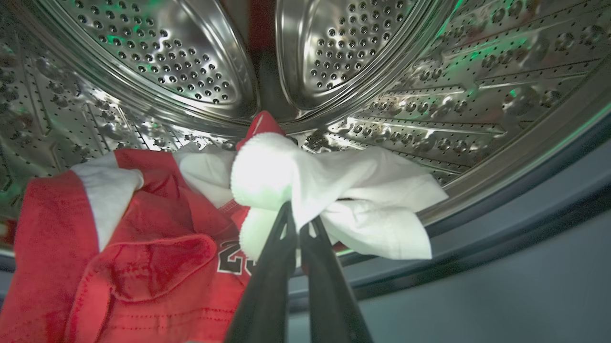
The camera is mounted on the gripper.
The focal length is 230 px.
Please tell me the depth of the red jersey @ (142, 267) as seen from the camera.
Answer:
Looking through the camera, the red jersey @ (142, 267) is about 120 millimetres away.
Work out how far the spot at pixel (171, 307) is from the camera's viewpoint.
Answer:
The range from the camera to the spot at pixel (171, 307) is 113 millimetres.
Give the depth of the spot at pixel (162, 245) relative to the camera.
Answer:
The spot at pixel (162, 245) appears at a camera distance of 134 millimetres.
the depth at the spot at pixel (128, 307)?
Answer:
Along the camera's viewing axis, the spot at pixel (128, 307) is 104 millimetres out.
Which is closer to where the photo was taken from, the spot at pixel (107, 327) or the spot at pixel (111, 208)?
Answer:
In the comparison between the spot at pixel (107, 327) and the spot at pixel (111, 208), the closer to the camera is the spot at pixel (107, 327).
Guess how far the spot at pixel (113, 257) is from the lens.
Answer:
The spot at pixel (113, 257) is at a depth of 117 millimetres.
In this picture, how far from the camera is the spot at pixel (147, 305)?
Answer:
Along the camera's viewing axis, the spot at pixel (147, 305) is 109 millimetres out.
